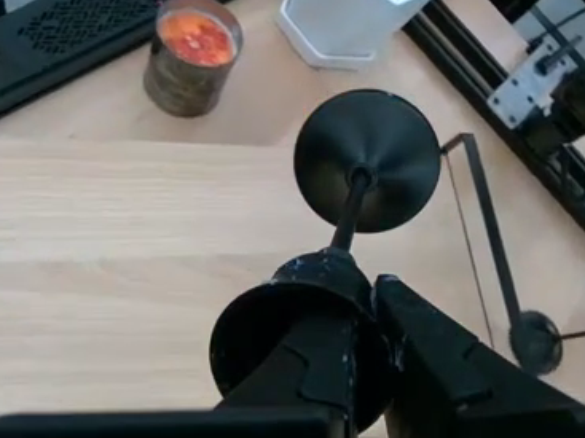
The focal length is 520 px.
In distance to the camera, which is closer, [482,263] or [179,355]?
[179,355]

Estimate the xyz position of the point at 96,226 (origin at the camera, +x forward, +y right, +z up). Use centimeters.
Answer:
(30.4, -11.4, -0.5)

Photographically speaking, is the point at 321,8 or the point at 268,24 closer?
the point at 321,8

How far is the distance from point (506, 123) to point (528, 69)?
9.7 centimetres

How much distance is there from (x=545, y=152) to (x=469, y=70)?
142 millimetres

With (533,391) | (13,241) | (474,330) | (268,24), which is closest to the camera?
(533,391)

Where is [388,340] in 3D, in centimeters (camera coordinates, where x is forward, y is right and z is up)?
(8.4, 1.6, -2.0)

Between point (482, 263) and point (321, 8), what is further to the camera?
point (321, 8)

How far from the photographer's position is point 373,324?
0.09m

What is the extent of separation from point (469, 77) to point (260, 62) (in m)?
0.28

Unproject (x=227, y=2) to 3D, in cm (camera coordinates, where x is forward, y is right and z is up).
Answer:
(57.0, -7.3, 24.2)

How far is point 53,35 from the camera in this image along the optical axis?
781 mm

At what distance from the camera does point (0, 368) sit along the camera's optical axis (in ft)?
0.87

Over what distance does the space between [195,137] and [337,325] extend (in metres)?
0.45

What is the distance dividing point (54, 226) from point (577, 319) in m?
0.58

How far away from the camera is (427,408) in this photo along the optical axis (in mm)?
66

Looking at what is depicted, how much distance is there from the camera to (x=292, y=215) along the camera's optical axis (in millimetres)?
351

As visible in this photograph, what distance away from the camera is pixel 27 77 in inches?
17.63

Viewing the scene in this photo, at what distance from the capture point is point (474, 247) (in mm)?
398

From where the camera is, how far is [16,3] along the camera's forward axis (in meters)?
1.35

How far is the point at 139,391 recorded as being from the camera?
284 mm

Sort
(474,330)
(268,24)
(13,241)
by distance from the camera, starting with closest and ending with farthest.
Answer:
(13,241) < (474,330) < (268,24)

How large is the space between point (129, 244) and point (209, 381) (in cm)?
9.2
